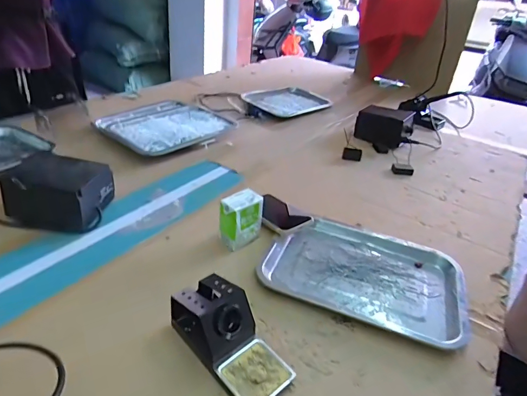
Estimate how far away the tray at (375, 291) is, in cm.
61.1
